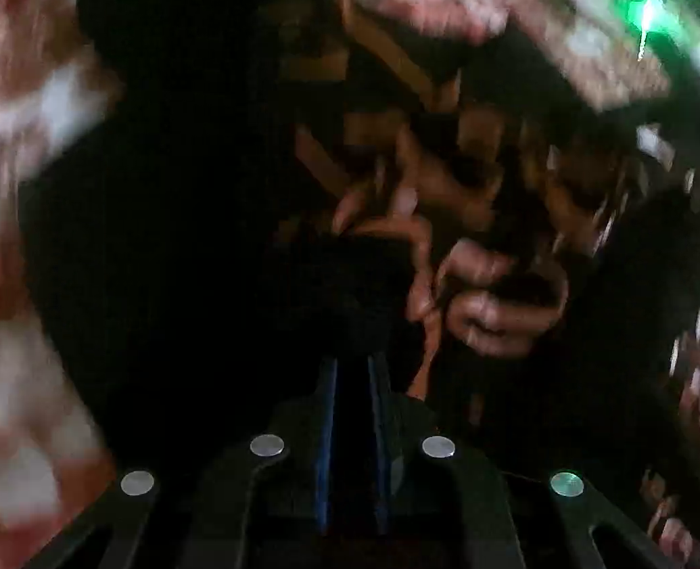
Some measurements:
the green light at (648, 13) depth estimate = 180 mm
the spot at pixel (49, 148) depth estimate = 227 mm
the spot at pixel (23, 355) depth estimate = 170 mm
